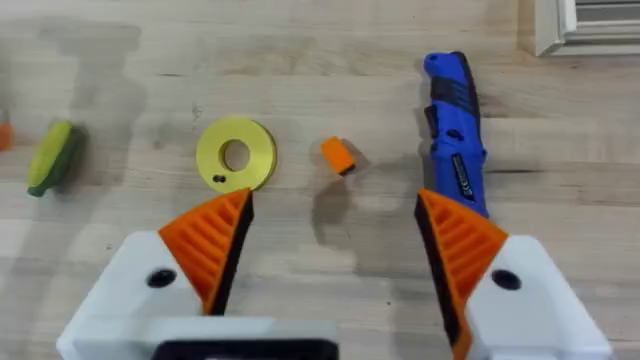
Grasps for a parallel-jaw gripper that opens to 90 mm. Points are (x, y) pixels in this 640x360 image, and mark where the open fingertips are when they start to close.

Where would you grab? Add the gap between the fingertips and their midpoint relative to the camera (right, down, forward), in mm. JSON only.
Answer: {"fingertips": [[417, 134], [486, 126]], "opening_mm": 74, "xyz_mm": [140, -48, 402]}

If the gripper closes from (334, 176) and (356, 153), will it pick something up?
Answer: Yes

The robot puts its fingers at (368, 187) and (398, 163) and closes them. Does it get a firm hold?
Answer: No

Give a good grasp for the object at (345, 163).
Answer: [[320, 167], [354, 144]]

